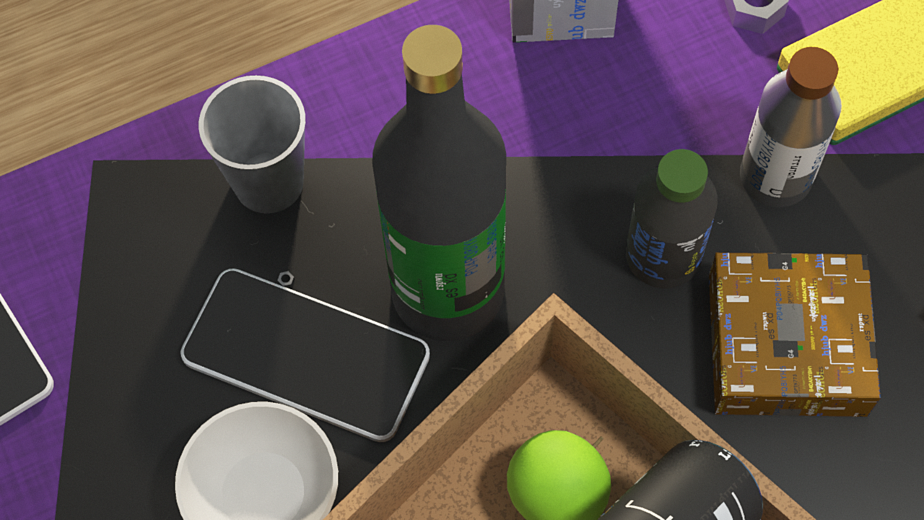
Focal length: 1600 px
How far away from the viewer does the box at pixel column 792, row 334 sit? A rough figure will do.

The depth is 1017 mm.

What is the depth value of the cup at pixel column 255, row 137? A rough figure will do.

I'd estimate 1098 mm.

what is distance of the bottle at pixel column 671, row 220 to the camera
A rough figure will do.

990 mm, roughly.

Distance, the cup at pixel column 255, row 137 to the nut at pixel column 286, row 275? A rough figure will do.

That's roughly 99 mm.

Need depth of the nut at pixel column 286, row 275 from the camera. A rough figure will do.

I'd say 1078 mm.

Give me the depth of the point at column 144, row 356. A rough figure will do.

It's roughly 1059 mm from the lens.

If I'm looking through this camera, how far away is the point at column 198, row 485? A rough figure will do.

Estimated at 1006 mm.

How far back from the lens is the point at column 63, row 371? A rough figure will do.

1056 mm.

